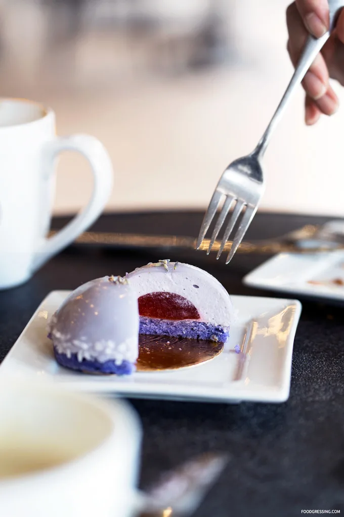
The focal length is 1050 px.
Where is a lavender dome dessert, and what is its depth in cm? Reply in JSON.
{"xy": [181, 302], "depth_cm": 45.4}
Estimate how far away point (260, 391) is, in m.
0.386
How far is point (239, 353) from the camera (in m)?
0.431
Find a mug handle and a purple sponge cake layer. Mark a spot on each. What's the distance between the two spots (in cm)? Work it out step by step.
Mug handle: at (96, 198), depth: about 50.7 cm
Purple sponge cake layer: at (183, 329), depth: about 45.5 cm
Offset in the image plane: about 7.3 cm
Depth offset = 50.7 - 45.5 = 5.2 cm
Straight-line distance = sqrt(offset in the image plane^2 + depth offset^2) = sqrt(7.3^2 + 5.2^2) = 9.0 cm
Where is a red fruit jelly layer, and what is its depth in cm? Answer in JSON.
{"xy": [167, 306], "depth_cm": 45.3}
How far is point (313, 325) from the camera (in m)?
0.469
